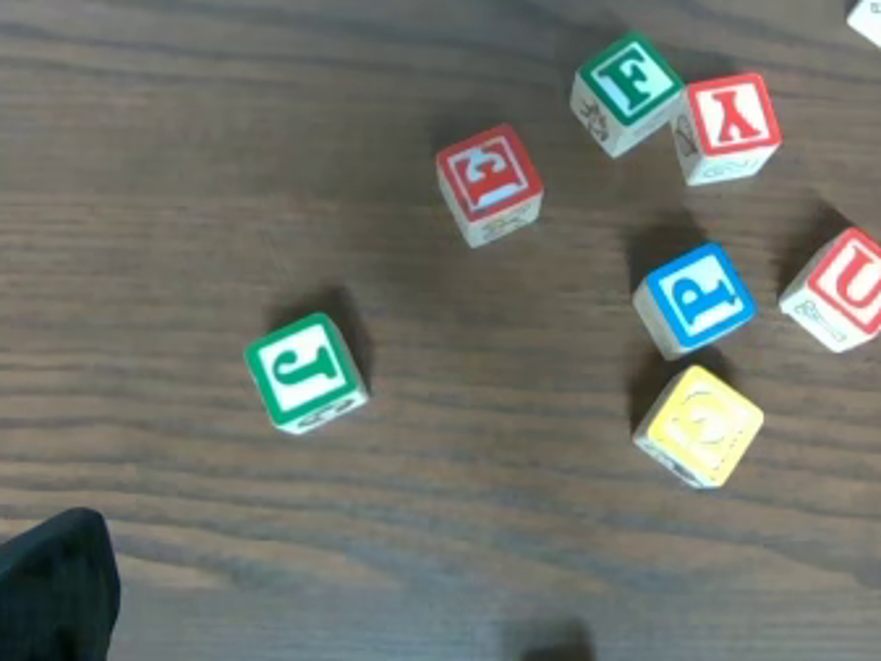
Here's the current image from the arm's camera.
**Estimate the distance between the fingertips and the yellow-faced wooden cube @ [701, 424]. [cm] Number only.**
19.9

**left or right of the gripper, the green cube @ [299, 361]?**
left

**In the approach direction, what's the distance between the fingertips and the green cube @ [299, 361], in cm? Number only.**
16.9

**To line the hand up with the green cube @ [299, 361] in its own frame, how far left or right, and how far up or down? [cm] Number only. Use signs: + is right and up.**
(-7.3, -8.3)

